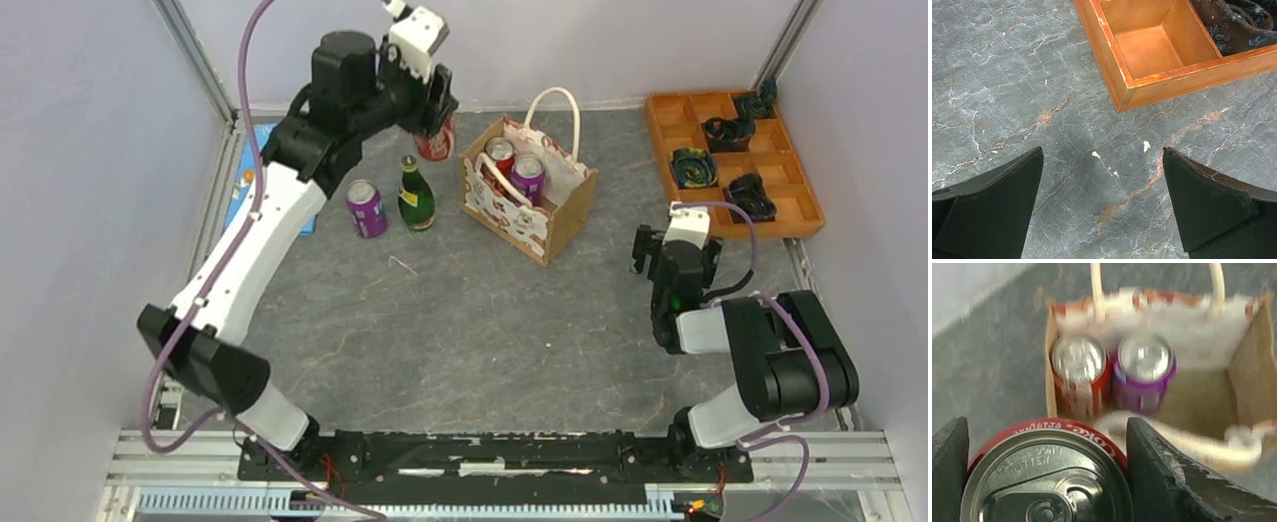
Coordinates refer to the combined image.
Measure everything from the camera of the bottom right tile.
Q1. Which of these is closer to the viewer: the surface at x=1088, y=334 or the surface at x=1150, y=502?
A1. surface at x=1150, y=502

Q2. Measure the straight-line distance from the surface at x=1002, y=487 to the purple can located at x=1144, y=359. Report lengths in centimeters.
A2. 31.6

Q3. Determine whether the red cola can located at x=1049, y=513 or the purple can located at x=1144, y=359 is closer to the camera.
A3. red cola can

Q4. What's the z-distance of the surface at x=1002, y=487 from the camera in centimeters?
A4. 12.8

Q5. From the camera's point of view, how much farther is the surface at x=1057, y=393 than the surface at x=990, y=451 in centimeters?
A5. 32.4

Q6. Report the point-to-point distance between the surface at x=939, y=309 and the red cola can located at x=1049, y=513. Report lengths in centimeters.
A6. 48.6

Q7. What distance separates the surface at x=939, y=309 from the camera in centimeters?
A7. 54.5

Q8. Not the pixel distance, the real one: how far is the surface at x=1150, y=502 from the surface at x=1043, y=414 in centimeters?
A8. 42.8

